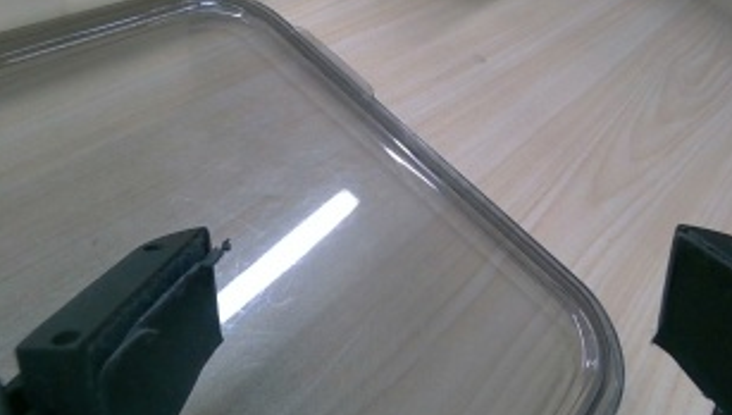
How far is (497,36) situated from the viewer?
250mm

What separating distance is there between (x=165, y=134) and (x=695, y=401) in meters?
0.19

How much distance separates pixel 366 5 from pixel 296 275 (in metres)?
0.14

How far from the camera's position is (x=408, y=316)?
152 mm

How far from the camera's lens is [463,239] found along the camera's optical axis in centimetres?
17.3

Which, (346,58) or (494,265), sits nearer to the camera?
(494,265)

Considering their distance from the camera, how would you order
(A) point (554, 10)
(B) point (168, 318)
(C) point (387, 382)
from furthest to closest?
1. (A) point (554, 10)
2. (C) point (387, 382)
3. (B) point (168, 318)

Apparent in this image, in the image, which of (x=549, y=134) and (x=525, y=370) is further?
(x=549, y=134)

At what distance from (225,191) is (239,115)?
0.03 meters

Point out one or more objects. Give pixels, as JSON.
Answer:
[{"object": "clear lid", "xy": [549, 277]}]

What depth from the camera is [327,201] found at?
167 millimetres

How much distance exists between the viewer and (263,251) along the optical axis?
15.0cm

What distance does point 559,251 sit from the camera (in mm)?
183

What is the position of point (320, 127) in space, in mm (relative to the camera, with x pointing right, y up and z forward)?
(-16, 28, 184)

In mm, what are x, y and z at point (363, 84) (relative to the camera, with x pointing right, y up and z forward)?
(-1, 47, 201)

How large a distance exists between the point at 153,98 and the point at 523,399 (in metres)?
0.15

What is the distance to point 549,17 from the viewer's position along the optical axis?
0.904 feet

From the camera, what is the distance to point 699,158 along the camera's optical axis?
9.54 inches
